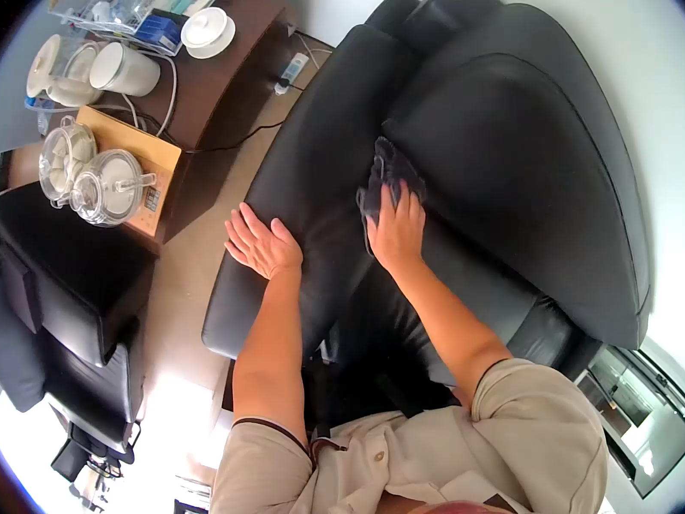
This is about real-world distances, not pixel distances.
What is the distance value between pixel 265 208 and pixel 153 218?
27.9 cm

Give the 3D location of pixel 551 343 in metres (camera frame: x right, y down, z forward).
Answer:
(1.091, 0.464, 1.008)

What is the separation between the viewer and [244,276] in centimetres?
46.8

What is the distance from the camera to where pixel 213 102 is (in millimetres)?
431

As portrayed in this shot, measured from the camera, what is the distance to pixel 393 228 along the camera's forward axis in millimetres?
416

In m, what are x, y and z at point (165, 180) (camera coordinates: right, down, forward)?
(-0.358, -0.151, 0.429)

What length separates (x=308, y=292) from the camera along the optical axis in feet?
1.674

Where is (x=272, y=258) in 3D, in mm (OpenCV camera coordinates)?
(-116, 3, 431)

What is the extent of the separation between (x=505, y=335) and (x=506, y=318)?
9.2 cm

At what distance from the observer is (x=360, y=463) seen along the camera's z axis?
0.196 meters

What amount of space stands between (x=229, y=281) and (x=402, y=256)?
0.322 metres

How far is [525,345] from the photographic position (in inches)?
38.09

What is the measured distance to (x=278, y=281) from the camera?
0.417 meters

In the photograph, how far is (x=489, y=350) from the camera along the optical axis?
30.8cm

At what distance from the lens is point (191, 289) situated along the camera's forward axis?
117.3 cm
